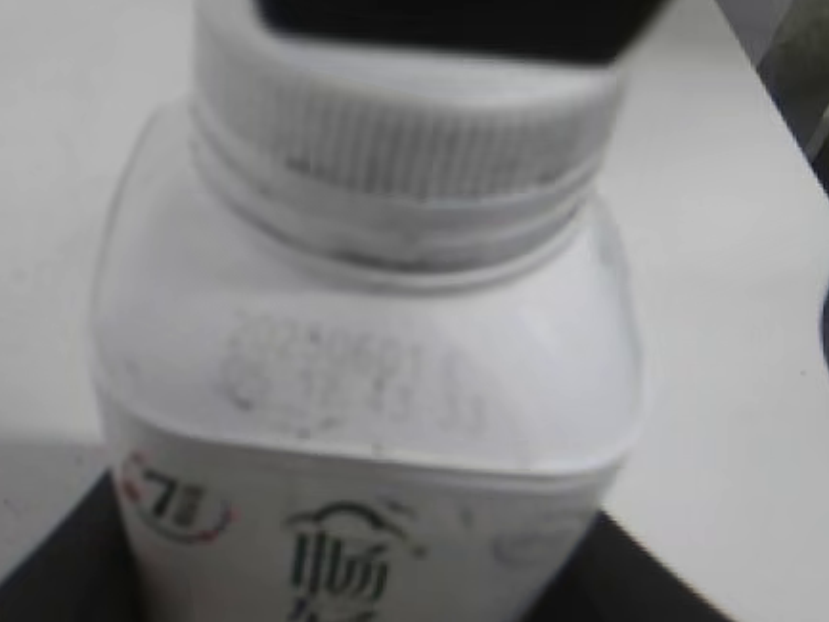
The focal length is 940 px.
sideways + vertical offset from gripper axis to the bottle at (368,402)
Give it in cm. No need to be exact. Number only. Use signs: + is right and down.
+0, -4
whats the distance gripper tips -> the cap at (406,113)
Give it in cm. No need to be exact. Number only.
7
